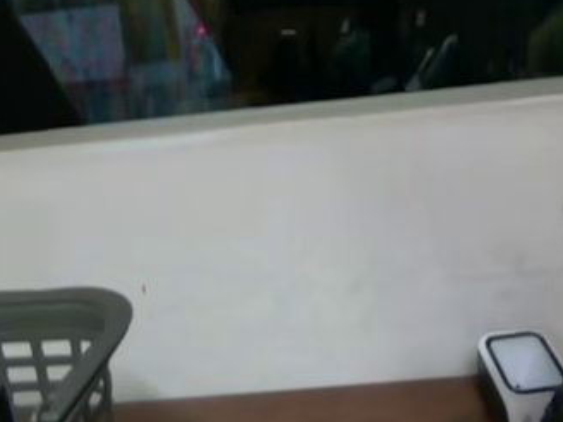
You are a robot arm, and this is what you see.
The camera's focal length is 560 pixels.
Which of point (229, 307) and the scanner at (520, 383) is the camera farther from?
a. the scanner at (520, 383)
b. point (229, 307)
b
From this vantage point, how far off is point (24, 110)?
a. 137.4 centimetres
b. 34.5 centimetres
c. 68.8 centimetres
c
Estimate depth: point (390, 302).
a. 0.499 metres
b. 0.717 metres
b
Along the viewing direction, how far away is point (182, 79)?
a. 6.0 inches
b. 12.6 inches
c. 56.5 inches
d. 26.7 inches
d
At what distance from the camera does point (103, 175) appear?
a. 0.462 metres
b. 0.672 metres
b
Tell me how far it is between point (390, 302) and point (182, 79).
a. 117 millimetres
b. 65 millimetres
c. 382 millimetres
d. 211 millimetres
c
